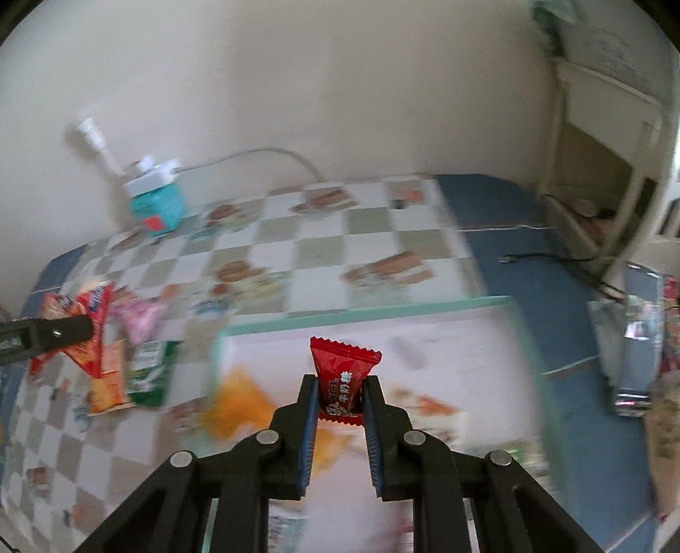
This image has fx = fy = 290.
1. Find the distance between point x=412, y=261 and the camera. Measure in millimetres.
Roughly 338 millimetres.
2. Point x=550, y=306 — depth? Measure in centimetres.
27.1 centimetres from the camera.
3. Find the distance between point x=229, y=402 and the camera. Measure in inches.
7.3 inches or so.
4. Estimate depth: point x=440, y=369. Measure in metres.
Estimated at 0.238 metres.
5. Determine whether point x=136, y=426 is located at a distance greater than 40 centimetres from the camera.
nope
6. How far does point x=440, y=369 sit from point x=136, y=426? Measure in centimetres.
It comes to 32.6 centimetres.
